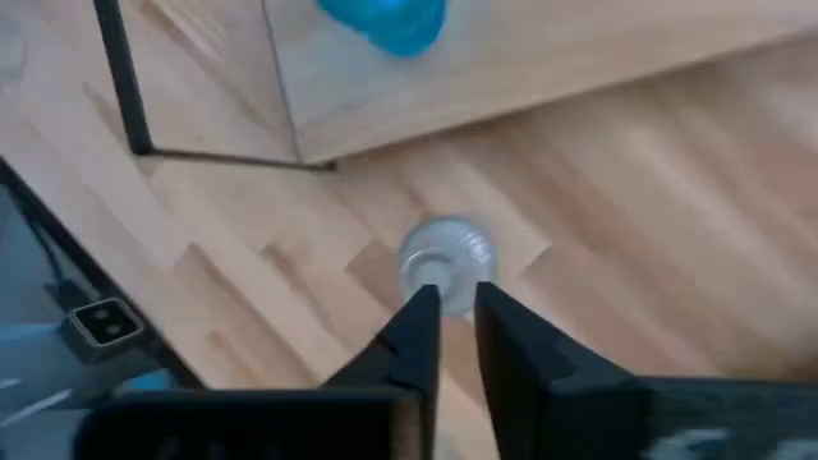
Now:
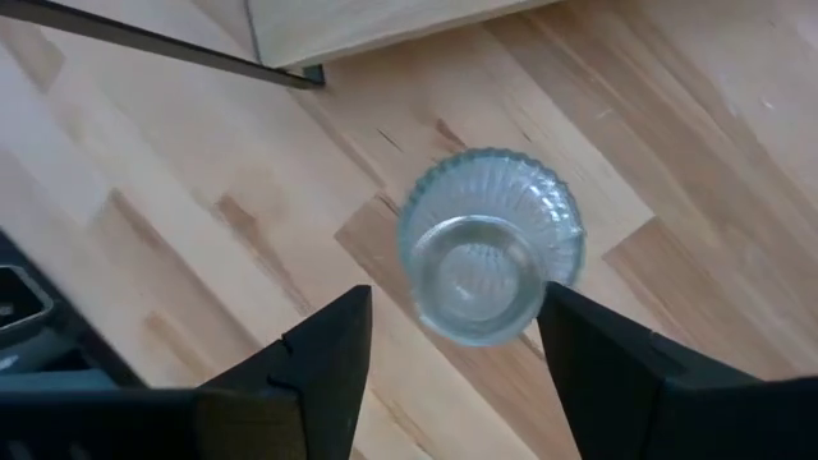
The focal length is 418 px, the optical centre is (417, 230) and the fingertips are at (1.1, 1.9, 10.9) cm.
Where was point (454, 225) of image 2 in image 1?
[422, 253]
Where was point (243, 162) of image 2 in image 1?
[282, 221]
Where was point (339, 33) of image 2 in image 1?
[354, 142]
